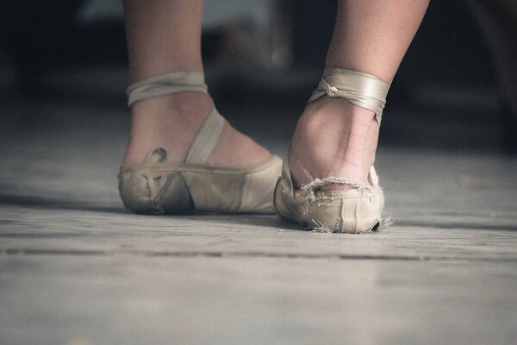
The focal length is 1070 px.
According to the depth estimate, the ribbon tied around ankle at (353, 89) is 1038mm from the camera.
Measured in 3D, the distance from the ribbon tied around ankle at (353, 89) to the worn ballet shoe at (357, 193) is 103mm.
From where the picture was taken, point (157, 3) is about 1147mm away.
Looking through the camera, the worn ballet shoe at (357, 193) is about 1020mm away.
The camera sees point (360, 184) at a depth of 1030mm.
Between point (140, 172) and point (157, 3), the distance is 185mm.
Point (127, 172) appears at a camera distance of 1119mm.
